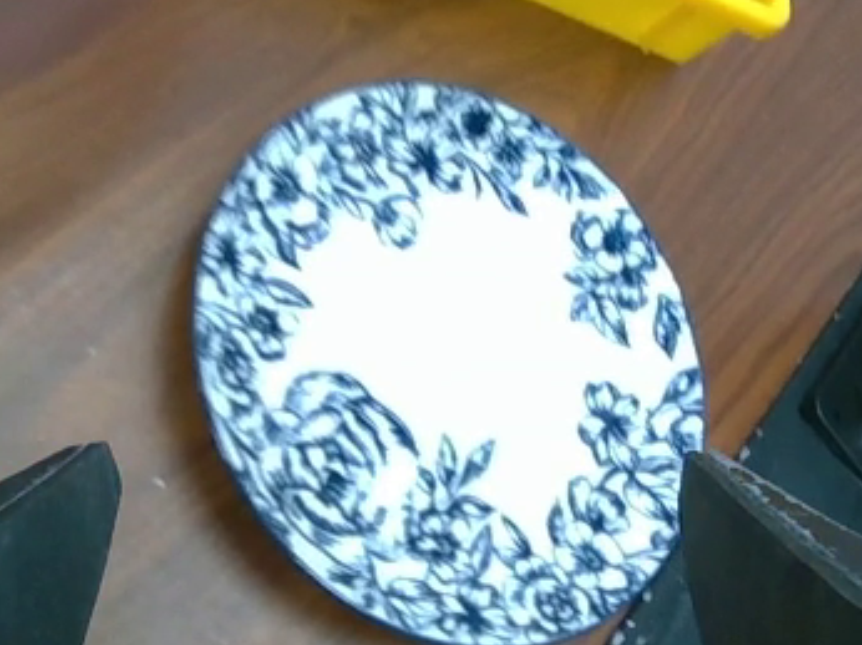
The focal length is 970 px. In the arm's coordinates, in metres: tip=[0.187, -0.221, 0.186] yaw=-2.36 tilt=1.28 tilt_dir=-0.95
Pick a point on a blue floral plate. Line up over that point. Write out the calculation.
Blue floral plate: pixel (449, 374)
Where the gripper would land: (137, 591)
Gap right in the image ≈ 0.105 m
Gap up in the image ≈ 0.085 m
Image right, in the arm's axes = (cos(yaw), sin(yaw)) = (cos(-2.36), sin(-2.36)) = (-0.710, -0.704)
Image up, in the arm's axes = (-sin(yaw), cos(yaw)) = (0.704, -0.710)
Move = gap right × image right + gap up × image up = 0.105 × (-0.710, -0.704) + 0.085 × (0.704, -0.710) = (-0.015, -0.134) m
Target = tip + move = (0.187, -0.221) + (-0.015, -0.134) = (0.172, -0.355) m
Length of the move = √((-0.015)² + (-0.134)²) = 0.135 m
Lined up already (within 0.02 m)? 0.135 ≥ 0.02, so no
